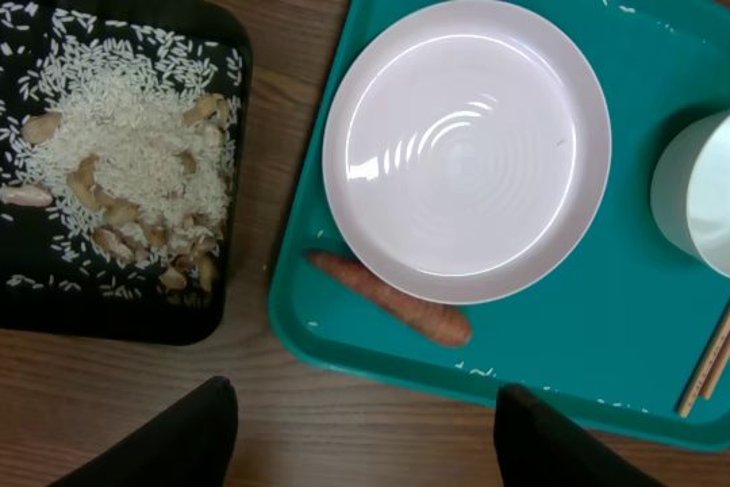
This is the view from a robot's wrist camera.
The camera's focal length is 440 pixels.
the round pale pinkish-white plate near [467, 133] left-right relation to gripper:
right
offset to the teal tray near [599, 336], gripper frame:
0.18m right, 0.14m down, 0.20m forward
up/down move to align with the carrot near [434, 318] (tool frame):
0.10m down
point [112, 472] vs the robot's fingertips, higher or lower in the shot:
lower
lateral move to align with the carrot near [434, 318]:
0.04m right
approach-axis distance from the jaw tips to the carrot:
0.17m
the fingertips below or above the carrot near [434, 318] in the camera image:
below
